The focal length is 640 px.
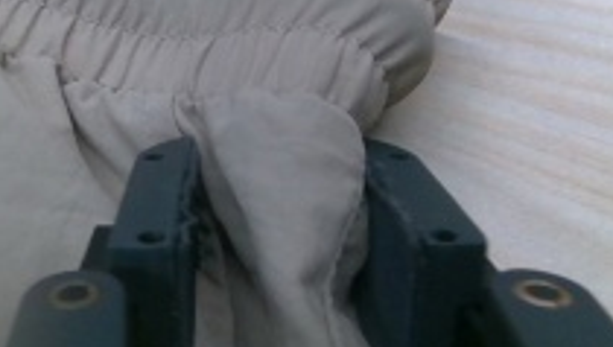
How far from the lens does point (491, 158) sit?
13.9 centimetres

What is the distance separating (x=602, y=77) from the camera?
145mm

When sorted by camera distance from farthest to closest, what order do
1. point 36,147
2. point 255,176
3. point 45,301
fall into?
point 36,147
point 255,176
point 45,301

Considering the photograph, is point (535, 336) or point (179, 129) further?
point (179, 129)

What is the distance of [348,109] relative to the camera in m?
0.113

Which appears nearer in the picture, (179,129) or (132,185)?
(132,185)

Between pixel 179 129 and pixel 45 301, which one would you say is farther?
pixel 179 129

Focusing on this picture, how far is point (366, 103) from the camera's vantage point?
0.116 metres

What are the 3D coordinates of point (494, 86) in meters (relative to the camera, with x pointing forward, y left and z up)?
(0.147, -0.041, 0.020)

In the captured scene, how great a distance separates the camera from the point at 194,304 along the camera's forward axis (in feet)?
0.290

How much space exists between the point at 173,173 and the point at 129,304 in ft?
0.077

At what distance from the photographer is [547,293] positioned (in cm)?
7.3

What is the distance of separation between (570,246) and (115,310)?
0.312 feet

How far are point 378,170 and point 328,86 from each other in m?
0.026

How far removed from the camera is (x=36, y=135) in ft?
0.439

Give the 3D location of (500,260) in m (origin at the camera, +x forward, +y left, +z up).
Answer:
(0.129, -0.037, -0.017)

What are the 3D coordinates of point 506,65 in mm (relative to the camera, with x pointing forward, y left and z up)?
(149, -44, 24)

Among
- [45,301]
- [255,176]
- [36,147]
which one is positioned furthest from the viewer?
[36,147]

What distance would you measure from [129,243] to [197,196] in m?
0.024

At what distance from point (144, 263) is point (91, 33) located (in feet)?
0.334

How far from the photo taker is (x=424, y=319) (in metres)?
0.076

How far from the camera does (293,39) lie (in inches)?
4.79

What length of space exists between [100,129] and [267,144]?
50 mm
